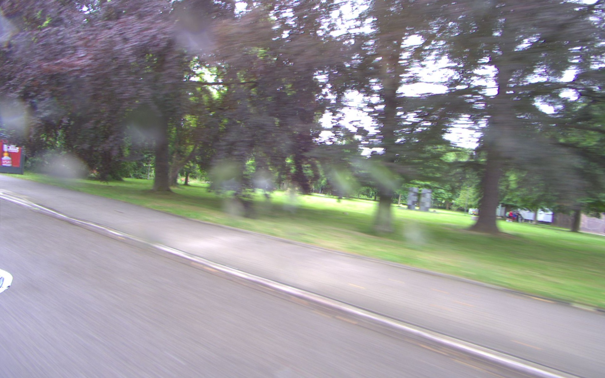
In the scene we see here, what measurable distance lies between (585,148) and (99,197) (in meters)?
22.8

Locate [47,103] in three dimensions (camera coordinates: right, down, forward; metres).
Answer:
(-9.85, -3.47, 11.94)

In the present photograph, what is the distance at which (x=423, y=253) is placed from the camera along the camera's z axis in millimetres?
8643

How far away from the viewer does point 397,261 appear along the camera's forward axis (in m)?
7.14

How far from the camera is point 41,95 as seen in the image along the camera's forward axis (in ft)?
38.2

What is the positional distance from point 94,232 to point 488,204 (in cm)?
1687

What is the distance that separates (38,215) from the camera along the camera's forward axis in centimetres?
887

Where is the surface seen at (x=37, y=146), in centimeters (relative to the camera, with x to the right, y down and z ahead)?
(-1625, -300, 1898)

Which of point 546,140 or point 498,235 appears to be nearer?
point 546,140

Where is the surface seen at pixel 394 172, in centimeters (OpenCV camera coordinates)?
(318, -84, 1097)

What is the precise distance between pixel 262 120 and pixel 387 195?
5.22 meters

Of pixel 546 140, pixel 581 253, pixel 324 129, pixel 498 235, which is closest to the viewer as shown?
pixel 546 140

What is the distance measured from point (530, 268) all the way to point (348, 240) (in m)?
4.70

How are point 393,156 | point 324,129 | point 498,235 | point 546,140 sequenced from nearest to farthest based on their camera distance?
point 546,140 → point 393,156 → point 324,129 → point 498,235

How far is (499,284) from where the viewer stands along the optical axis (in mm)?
6055

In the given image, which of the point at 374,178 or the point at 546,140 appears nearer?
the point at 546,140

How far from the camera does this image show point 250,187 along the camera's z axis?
35.0 ft

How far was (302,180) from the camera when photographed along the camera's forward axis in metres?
18.3

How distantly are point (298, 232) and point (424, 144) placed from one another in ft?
15.5

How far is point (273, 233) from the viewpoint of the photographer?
909 cm

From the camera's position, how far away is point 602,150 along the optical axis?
49.2ft

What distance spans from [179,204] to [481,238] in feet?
44.1

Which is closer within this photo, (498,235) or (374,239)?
(374,239)
